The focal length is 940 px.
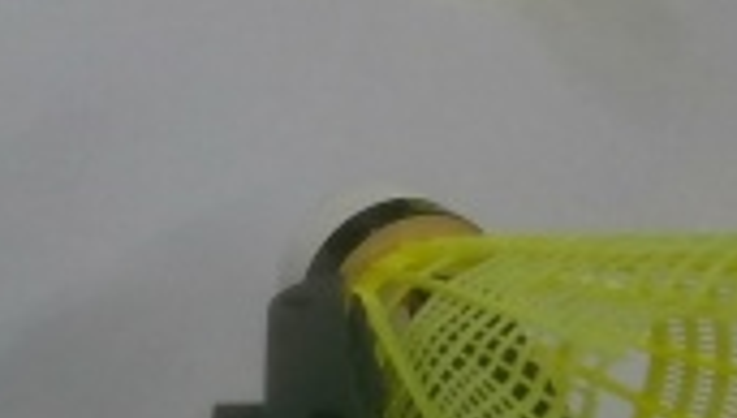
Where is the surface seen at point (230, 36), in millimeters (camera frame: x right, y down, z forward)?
(-36, -44, 245)

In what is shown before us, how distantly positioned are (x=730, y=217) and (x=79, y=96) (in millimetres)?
171

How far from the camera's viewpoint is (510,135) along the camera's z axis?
0.252 meters

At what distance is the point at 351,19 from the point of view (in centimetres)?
26.5

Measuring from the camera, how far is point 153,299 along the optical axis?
0.184m

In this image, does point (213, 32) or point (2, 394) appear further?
point (213, 32)

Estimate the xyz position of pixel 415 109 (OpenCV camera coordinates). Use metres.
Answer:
(0.012, -0.025, 0.248)

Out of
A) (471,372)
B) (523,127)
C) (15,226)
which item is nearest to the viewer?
(471,372)

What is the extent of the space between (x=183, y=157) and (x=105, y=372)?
2.37 inches

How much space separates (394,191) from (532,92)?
0.209ft

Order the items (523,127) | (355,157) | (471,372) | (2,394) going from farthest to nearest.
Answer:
1. (523,127)
2. (355,157)
3. (2,394)
4. (471,372)

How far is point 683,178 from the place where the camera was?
0.263 m

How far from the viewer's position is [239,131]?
223 millimetres

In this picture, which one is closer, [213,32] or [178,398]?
[178,398]

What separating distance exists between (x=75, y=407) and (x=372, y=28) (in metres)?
0.143

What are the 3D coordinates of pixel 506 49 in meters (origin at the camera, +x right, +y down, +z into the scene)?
(0.039, -0.045, 0.278)

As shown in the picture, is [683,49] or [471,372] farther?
[683,49]

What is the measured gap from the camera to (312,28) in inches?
10.13

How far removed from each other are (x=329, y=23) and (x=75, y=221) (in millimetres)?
100

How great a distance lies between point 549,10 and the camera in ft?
0.979

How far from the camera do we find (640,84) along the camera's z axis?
0.287 metres

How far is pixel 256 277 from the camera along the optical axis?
0.196 metres

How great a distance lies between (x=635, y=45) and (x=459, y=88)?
0.072 meters
